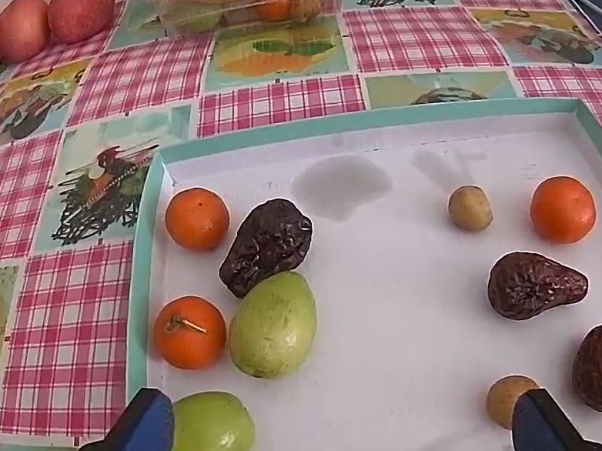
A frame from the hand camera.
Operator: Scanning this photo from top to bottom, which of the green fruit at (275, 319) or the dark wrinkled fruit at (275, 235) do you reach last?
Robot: the green fruit
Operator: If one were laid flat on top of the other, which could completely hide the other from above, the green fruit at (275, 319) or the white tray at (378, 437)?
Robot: the white tray
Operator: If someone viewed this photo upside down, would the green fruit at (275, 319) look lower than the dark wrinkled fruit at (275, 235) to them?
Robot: no
